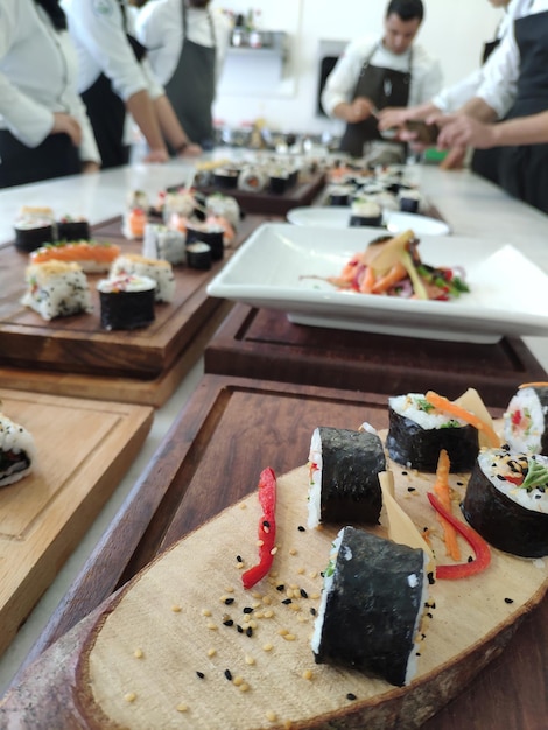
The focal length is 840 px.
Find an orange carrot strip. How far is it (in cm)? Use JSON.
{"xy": [447, 505], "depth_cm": 30.9}
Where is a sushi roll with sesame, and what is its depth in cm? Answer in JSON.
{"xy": [372, 606], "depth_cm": 24.8}
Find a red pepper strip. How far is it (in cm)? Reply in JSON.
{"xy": [265, 528], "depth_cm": 29.0}
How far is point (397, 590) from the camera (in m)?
0.248
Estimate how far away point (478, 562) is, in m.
0.286
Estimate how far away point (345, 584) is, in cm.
25.0
